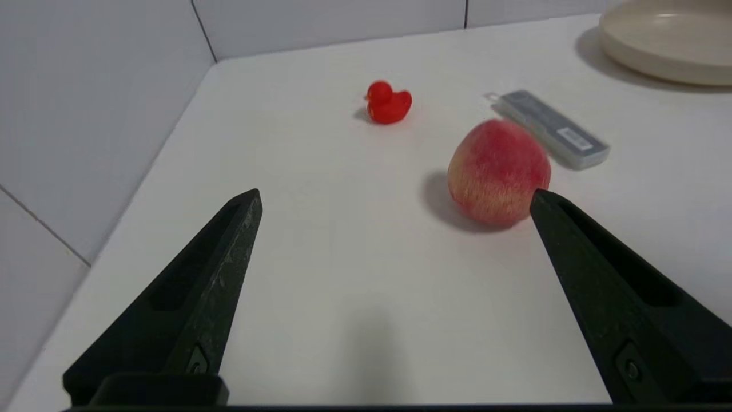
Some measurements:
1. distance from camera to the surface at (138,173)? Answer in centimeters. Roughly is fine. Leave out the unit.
39
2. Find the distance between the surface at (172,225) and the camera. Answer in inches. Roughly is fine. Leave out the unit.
14
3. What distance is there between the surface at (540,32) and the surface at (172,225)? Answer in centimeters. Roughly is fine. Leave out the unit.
54
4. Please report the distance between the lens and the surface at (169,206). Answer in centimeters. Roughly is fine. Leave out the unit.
36
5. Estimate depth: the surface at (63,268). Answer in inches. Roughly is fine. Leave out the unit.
12
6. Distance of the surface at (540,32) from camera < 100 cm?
yes
